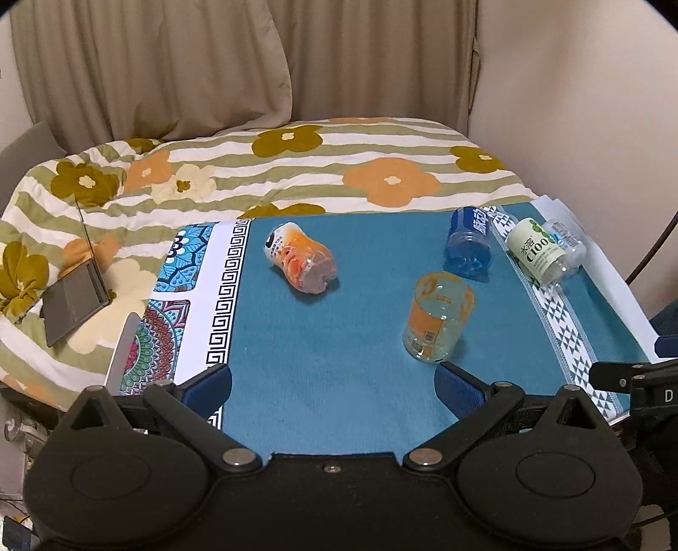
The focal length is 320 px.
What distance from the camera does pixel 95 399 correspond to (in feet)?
0.245

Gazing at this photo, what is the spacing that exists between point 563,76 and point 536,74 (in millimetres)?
142

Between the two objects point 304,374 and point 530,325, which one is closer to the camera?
point 304,374

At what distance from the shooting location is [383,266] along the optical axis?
41.6 cm

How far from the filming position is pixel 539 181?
951 millimetres

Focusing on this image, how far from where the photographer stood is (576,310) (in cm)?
35.6

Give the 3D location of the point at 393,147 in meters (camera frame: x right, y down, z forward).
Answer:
(0.214, -0.520, 1.027)

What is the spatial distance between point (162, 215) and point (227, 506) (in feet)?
3.127

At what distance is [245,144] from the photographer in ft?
3.491

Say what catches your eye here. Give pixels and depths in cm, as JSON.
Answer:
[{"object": "blue cup", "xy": [468, 244], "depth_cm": 36.5}, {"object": "orange cup", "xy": [303, 263], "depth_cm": 34.6}, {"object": "white-green cup", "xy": [538, 254], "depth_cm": 36.1}, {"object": "teal cloth", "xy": [339, 339], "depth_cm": 34.5}, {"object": "flowered striped blanket", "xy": [297, 165], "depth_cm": 95.9}, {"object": "dark tablet", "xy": [72, 297], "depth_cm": 62.3}]

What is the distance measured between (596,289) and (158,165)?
137.4 cm

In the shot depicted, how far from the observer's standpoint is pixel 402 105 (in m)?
1.329

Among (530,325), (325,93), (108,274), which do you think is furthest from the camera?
(325,93)

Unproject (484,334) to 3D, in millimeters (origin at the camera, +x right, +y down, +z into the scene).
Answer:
(178, 48, 342)

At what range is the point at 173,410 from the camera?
0.078 meters

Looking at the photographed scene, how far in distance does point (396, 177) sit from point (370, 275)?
24.17 inches

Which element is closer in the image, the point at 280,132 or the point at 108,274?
the point at 108,274

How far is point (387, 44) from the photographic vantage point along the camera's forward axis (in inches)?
42.40
